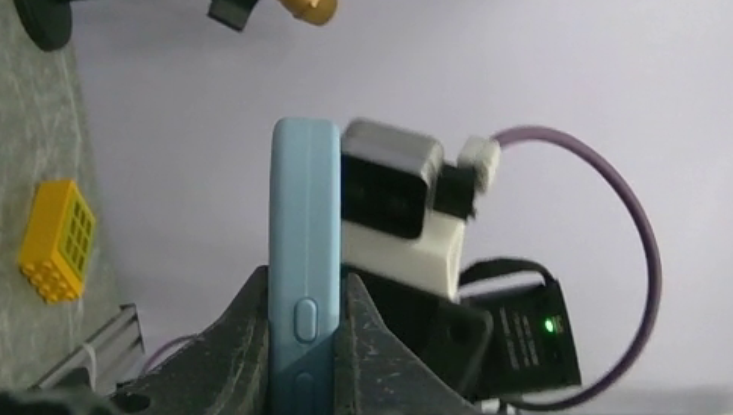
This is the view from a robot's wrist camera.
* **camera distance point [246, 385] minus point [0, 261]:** -44.3 cm
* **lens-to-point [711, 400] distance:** 98.1 cm
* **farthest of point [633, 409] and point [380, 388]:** Point [633, 409]
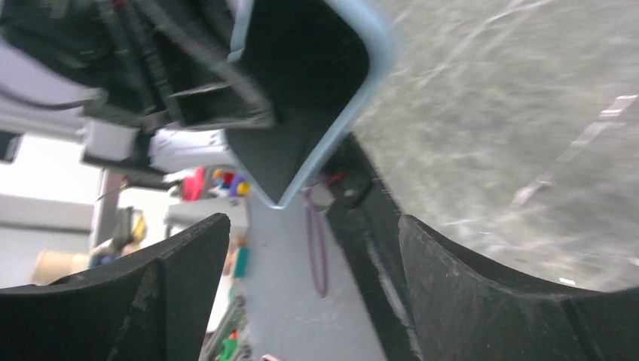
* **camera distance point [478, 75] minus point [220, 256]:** 20.2 cm
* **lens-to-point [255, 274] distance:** 75.4 cm
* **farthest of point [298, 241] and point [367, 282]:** Point [298, 241]
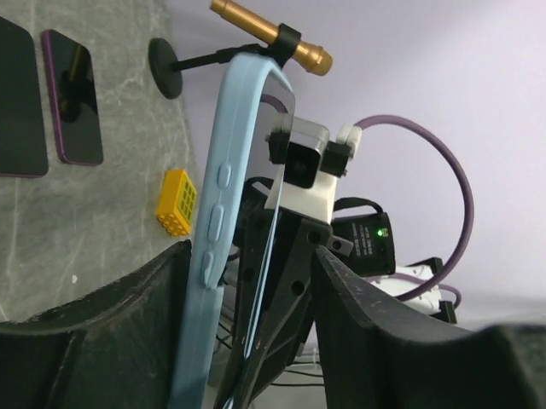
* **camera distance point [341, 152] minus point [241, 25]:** -37.6 cm
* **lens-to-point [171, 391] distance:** 11.4 cm
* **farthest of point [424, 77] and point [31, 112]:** Point [424, 77]
